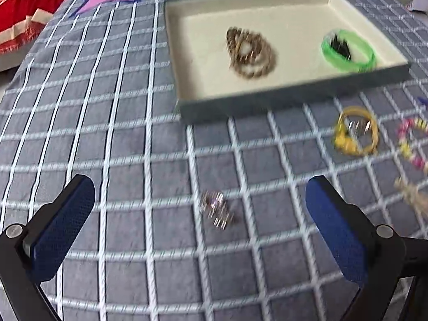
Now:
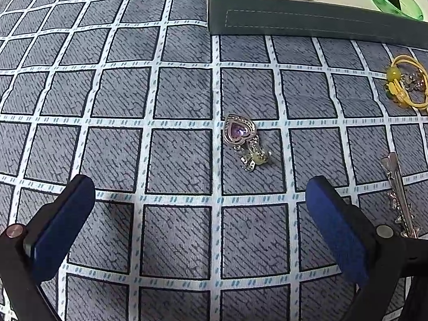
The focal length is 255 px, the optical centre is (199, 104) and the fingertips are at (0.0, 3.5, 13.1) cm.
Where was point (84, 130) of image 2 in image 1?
[103, 212]
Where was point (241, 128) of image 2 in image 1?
[213, 200]
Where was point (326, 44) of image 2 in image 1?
[279, 115]
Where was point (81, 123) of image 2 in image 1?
[100, 207]
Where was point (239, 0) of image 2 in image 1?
[203, 103]
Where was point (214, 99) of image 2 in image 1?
[192, 180]
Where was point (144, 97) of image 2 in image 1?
[142, 185]
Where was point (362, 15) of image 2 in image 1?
[308, 86]
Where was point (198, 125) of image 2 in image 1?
[183, 201]
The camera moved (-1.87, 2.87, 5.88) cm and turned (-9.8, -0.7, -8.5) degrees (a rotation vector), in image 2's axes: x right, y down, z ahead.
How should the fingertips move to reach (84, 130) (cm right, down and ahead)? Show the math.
In image 1: (103, 212)
Lens distortion: too large to triangulate
Depth by eye ≈ 14.0 cm
Right of the camera ≈ -6.9 cm
Down from the camera ≈ 1.5 cm
Offset = (right, down, depth) - fingertips = (-6.9, 1.5, 14.0) - (0.0, 3.5, 13.1) = (-6.9, -2.0, 0.9) cm
Between the fingers? no
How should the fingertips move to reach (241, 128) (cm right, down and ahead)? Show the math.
In image 1: (213, 200)
Lens distortion: small
Corrected for the turn = (213, 200) rotated by (9.8, 0.7, 8.5) degrees = (205, 154)
Disparity in x = 205 - 241 = -36 px
Pixels from centre = 205 - 199 = 6 px
Depth = (focal length · move right - pixels from centre · move ahead) / disparity = (255 · (-1.87) - 6 · 5.88) / (-36) = (-476.85 - 35.28) / (-36) = -512.13 / (-36) = 14.2 cm
Right of the camera = (x - centre x) · depth / focal length = (241 - 199) · 14.2 / 255 = 2.3 cm
Down from the camera = (y - centre y) · depth / focal length = (128 - 104) · 14.2 / 255 = 1.3 cm
Offset = (right, down, depth) - fingertips = (2.3, 1.3, 14.2) - (0.0, 3.5, 13.1) = (2.3, -2.2, 1.1) cm
Between the fingers? no
